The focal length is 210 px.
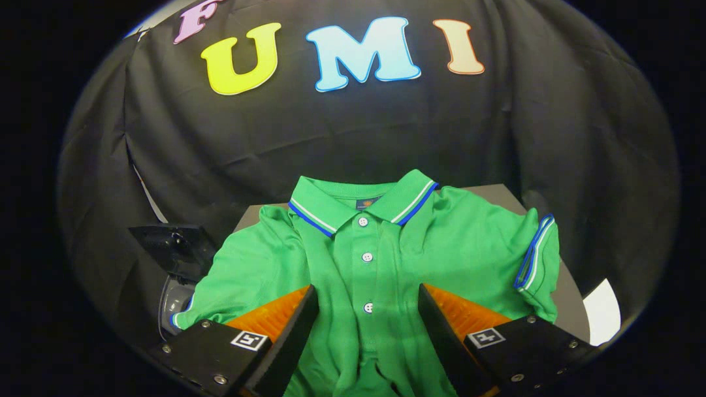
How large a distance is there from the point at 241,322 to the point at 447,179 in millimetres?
897

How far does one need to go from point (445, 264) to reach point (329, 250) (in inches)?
4.47

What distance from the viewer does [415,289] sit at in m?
0.159

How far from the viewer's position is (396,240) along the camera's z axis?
0.651 feet

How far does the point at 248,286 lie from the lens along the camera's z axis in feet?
0.590

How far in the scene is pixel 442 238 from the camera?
197 millimetres

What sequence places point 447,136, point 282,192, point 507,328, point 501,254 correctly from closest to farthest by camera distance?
1. point 507,328
2. point 501,254
3. point 447,136
4. point 282,192

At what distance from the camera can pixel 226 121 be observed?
25.44 inches

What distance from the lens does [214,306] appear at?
0.484ft

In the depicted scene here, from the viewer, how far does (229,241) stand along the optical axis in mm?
237

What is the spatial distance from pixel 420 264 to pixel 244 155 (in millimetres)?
767

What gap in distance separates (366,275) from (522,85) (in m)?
0.909

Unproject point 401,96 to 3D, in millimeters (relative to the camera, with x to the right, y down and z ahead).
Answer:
(158, -402, 641)

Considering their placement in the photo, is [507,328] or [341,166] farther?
[341,166]

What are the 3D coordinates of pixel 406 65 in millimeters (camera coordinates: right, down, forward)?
(169, -518, 573)

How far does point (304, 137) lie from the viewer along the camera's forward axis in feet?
2.361

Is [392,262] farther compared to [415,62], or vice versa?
[415,62]

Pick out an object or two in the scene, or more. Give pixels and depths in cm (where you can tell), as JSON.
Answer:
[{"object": "grey table", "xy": [568, 296]}, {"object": "white sheet", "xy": [603, 312]}, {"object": "dark washing machine", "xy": [175, 299]}, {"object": "green polo shirt", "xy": [405, 250], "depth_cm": 19.0}]
